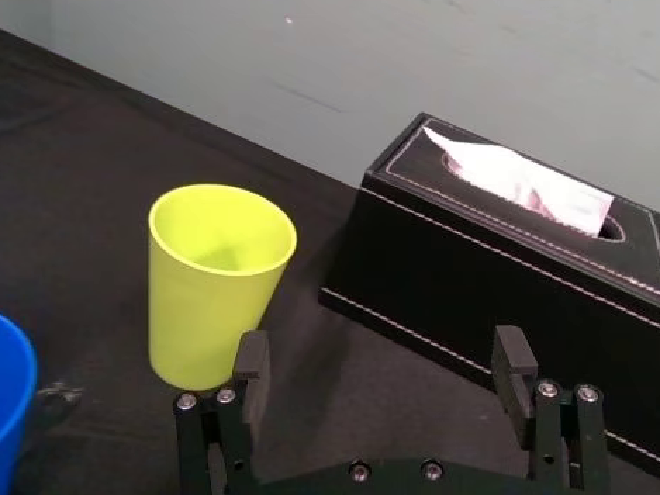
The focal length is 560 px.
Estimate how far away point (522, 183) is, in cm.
33.5
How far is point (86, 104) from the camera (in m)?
0.46
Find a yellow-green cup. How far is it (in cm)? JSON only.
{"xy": [223, 242], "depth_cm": 27.4}
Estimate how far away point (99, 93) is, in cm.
48.5
